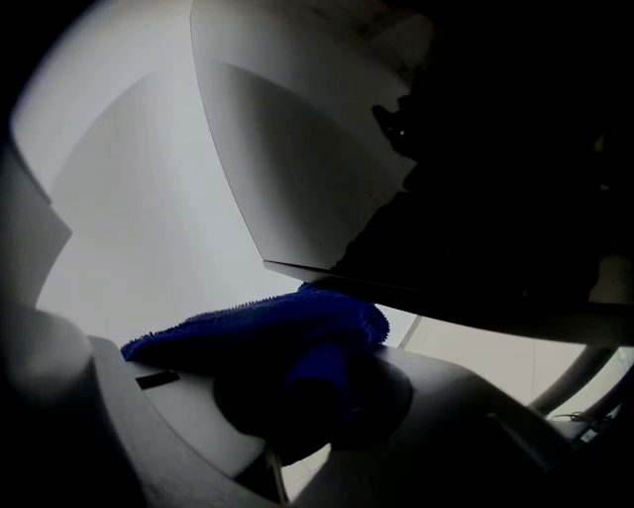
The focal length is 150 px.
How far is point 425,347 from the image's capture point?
1217 mm
